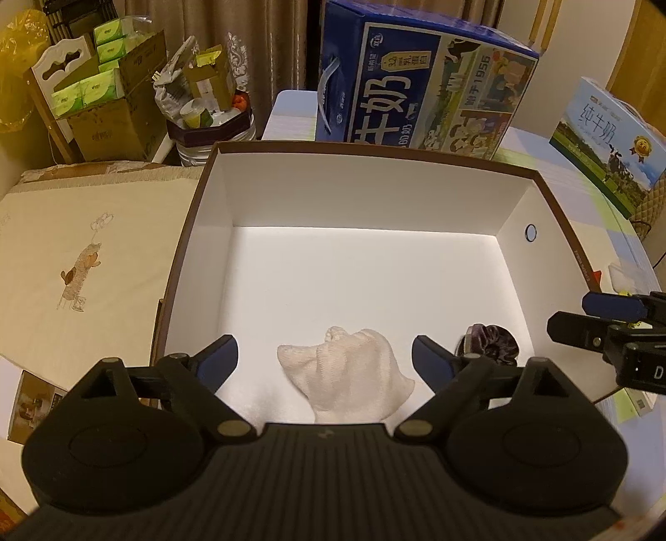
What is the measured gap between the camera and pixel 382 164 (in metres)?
0.276

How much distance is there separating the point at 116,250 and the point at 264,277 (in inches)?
22.11

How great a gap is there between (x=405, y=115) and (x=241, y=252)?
0.241 meters

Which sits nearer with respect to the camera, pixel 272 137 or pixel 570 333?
pixel 570 333

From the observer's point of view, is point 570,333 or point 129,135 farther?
point 129,135

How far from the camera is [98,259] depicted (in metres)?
0.620

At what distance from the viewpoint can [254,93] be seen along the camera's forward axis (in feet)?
4.548

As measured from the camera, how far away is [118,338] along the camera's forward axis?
51.8 cm

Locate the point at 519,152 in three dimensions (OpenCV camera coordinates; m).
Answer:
(0.394, -0.224, 0.510)

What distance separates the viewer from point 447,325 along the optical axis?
0.964ft

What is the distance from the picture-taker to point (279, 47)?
1.159 meters

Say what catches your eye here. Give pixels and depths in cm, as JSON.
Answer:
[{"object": "cream sock", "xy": [348, 380], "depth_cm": 21.3}]

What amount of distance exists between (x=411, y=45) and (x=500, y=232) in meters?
0.253

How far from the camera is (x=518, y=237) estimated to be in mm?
318

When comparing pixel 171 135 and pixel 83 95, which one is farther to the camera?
pixel 171 135

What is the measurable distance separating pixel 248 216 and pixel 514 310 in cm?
32.1

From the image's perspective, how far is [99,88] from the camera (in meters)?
0.596

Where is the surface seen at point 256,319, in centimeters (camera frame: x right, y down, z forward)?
(-6.5, 5.3, 28.5)
